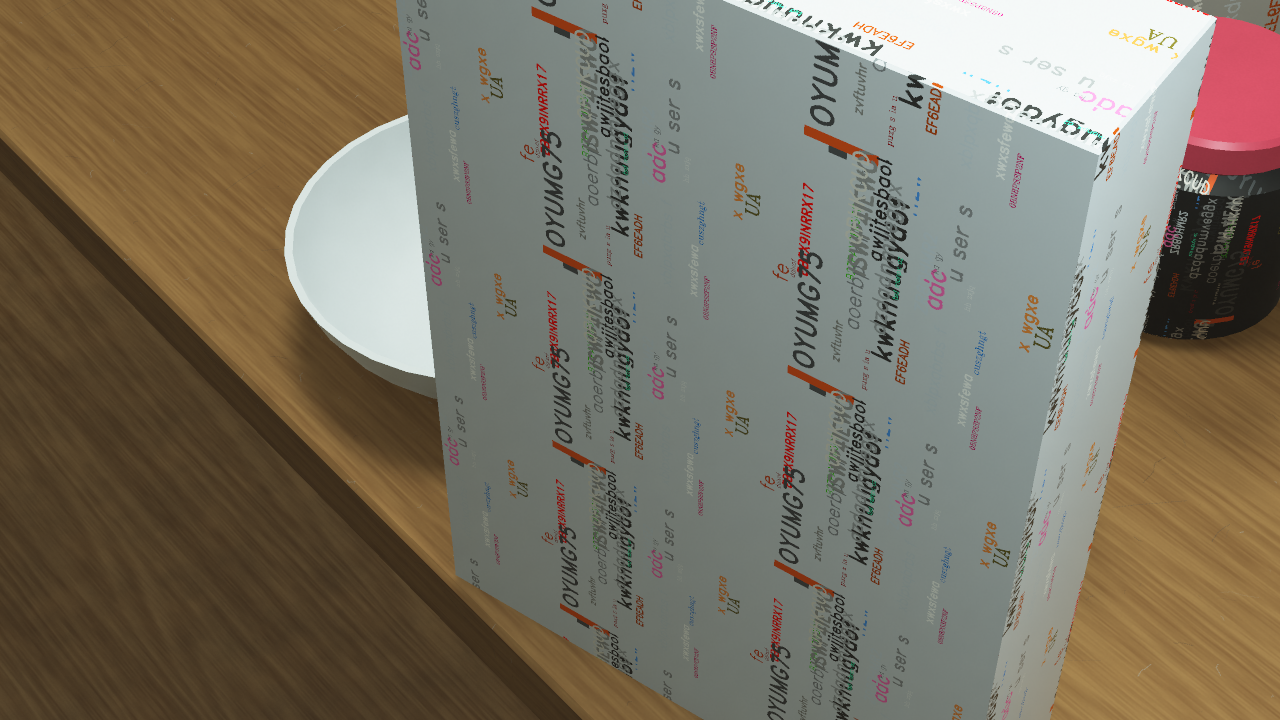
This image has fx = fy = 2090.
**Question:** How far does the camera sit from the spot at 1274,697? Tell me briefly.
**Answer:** The depth is 26.8 inches.

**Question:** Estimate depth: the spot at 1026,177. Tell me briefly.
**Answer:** Estimated at 17.8 inches.

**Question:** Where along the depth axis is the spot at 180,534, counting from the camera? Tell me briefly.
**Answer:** About 74.6 inches from the camera.

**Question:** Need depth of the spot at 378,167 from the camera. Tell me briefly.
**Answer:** About 32.0 inches.

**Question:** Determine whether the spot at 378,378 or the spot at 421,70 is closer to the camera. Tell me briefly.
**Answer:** The spot at 421,70 is nearer.

